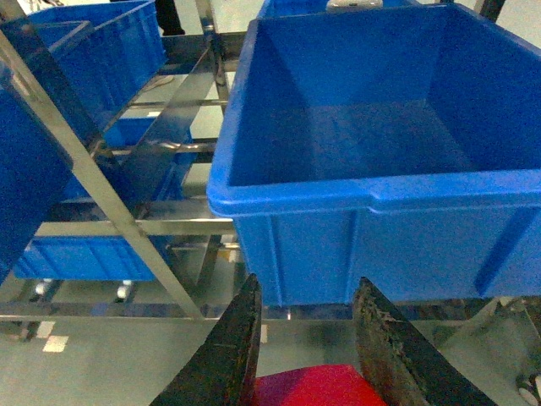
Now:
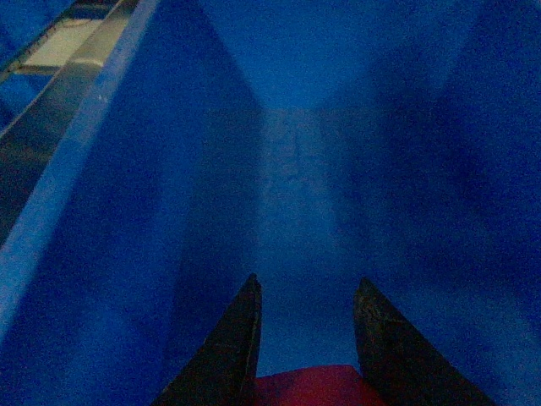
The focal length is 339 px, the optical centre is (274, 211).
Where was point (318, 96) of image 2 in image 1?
[345, 95]
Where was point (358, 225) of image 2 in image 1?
[379, 159]
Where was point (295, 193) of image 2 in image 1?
[336, 146]
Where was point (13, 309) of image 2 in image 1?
[242, 116]
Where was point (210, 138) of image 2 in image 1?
[277, 123]
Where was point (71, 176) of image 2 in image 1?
[246, 88]
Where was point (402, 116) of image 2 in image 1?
[404, 103]
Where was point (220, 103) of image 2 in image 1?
[281, 104]
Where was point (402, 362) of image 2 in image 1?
on the gripper
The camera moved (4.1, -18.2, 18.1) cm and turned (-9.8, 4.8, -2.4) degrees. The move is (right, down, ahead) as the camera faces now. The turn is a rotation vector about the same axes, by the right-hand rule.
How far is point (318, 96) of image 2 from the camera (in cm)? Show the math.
Same point in image 1: (345, 95)
Lens distortion: small
Corrected for the turn = (345, 95) rotated by (9.8, -4.8, 2.4) degrees = (326, 31)
Shift in y = 31 − 96 = -65 px
Pixels from centre = 31 − 211 = -180 px
Depth = (focal length × move down − pixels from centre × move ahead) ÷ shift = (339 × (-18.2) − (-180) × 18.1) ÷ (-65) = (-6169.8 − (-3258)) ÷ (-65) = -2911.8 ÷ (-65) = 44.8 cm
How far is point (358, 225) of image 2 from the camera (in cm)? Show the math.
Same point in image 1: (379, 159)
Lens distortion: small
Corrected for the turn = (379, 159) rotated by (9.8, -4.8, 2.4) degrees = (355, 103)
Shift in y = 103 − 225 = -122 px
Pixels from centre = 103 − 211 = -108 px
Depth = (focal length × move down − pixels from centre × move ahead) ÷ shift = (339 × (-18.2) − (-108) × 18.1) ÷ (-122) = (-6169.8 − (-1954.8)) ÷ (-122) = -4215 ÷ (-122) = 34.5 cm
